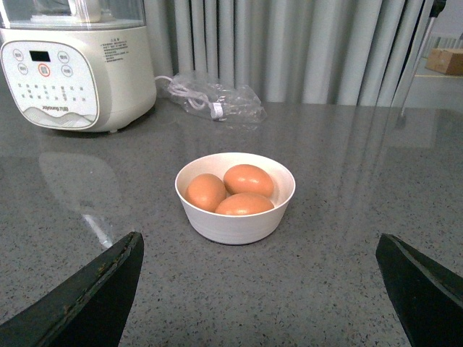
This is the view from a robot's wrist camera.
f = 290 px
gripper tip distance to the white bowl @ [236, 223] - 14.4 cm.
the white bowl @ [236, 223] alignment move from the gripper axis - Left: 0.5 cm / down: 8.6 cm.
